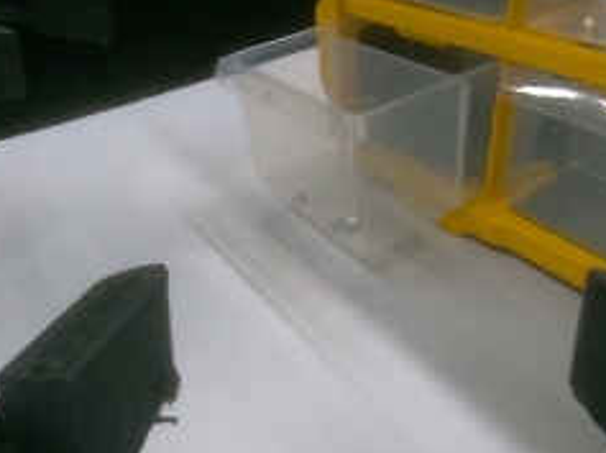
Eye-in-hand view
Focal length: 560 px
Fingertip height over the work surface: 129 millimetres
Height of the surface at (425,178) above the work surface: 58 millimetres
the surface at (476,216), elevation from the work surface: 23 millimetres
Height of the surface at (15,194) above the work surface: 0 millimetres
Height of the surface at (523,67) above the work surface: 107 millimetres
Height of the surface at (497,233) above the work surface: 18 millimetres
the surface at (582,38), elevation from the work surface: 123 millimetres
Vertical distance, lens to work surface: 205 millimetres
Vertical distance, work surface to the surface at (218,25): 42 millimetres
